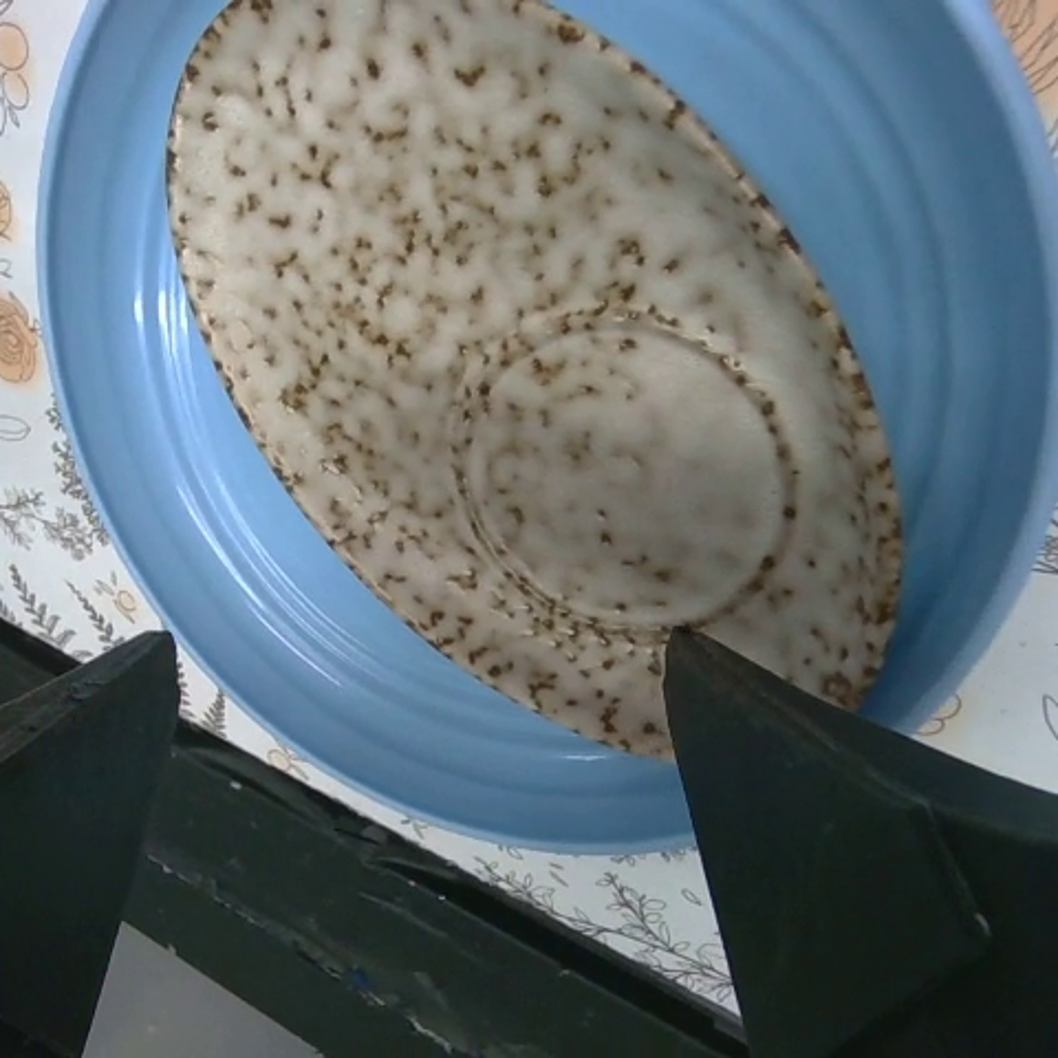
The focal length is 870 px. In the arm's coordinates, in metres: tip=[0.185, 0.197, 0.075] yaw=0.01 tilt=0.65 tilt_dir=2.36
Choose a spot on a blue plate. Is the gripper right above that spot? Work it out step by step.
Blue plate: at (880, 120)
Where the gripper would land: (521, 553)
Error right in the picture ≈ 0.055 m
Error up in the picture ≈ 0.082 m
Picture right, in the arm's axes = (cos(yaw), sin(yaw)) = (cos(0.01), sin(0.01)) = (1.000, 0.010)
Picture up, in the arm's axes = (-sin(yaw), cos(yaw)) = (-0.010, 1.000)
Move = error right · picture right + error up · picture up = 0.055 · (1.000, 0.010) + 0.082 · (-0.010, 1.000) = (0.054, 0.083) m
Target = tip + move = (0.185, 0.197) + (0.054, 0.083) = (0.239, 0.280) m
Length of the move = √(0.054² + 0.083²) = 0.099 m
Lined up (within 0.02 m)? 0.099 ≥ 0.02, so no
